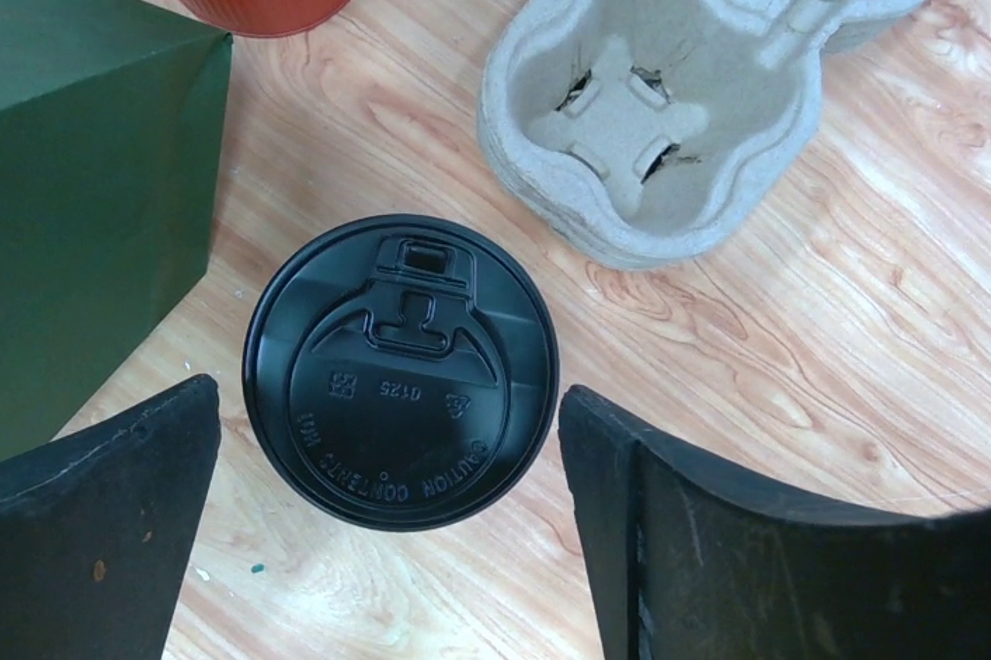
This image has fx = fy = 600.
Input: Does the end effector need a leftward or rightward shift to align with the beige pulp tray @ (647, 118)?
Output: Horizontally, the beige pulp tray is offset from the gripper to the right.
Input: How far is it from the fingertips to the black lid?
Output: The gap from the gripper tips to the black lid is around 1.3 cm.
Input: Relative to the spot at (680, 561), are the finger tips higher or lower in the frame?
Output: In the frame, the finger tips appear higher than the spot at (680, 561).
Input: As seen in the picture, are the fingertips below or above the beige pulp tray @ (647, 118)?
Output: In the picture, the fingertips are below the beige pulp tray @ (647, 118).
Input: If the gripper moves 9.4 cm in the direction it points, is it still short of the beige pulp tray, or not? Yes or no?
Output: Yes.
